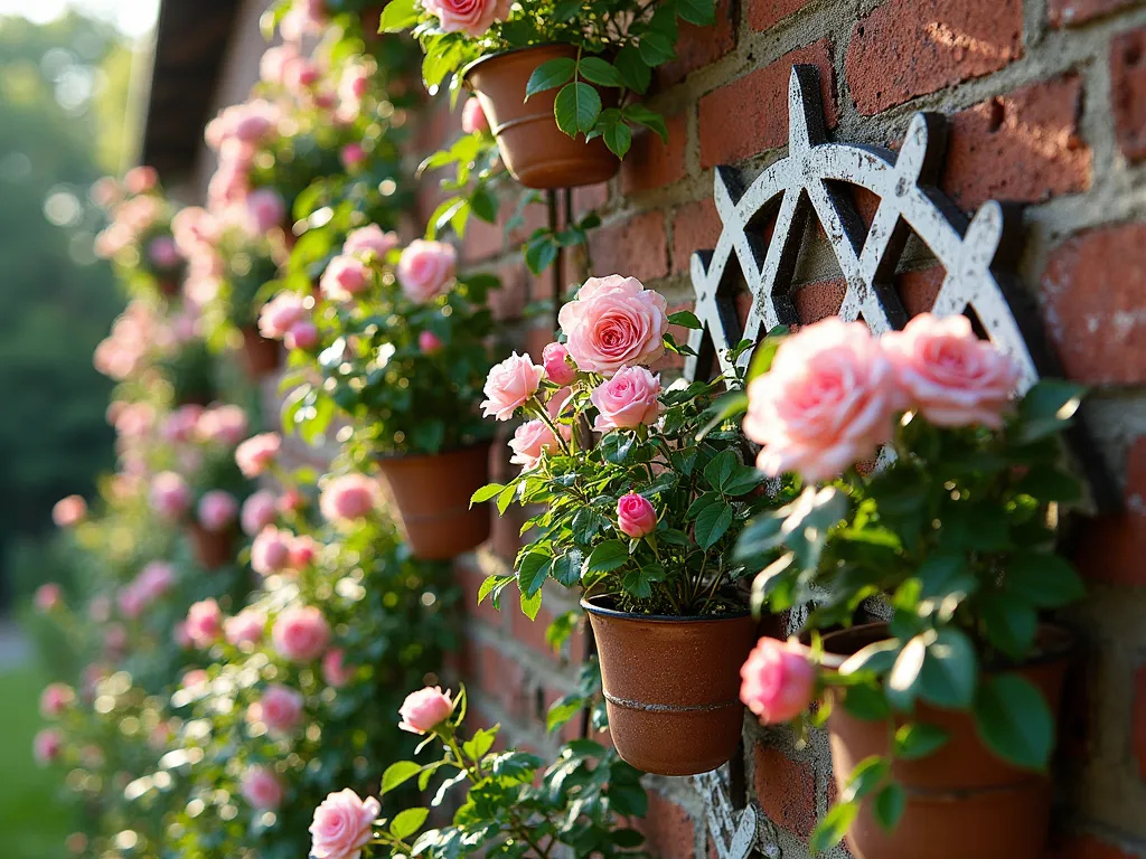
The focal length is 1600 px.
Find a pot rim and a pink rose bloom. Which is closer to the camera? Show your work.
Pot rim: pixel (657, 616), depth ≈ 112.8 cm
Pink rose bloom: pixel (822, 402), depth ≈ 86.1 cm
Compare the depths: 86.1 < 112.8
Answer: pink rose bloom
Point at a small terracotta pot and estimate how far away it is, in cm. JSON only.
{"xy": [673, 686], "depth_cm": 114.5}
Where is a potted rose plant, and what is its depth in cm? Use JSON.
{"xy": [635, 519], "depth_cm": 109.8}
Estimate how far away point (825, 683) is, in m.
0.897
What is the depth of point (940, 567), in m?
0.882
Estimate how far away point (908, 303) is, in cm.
104.8
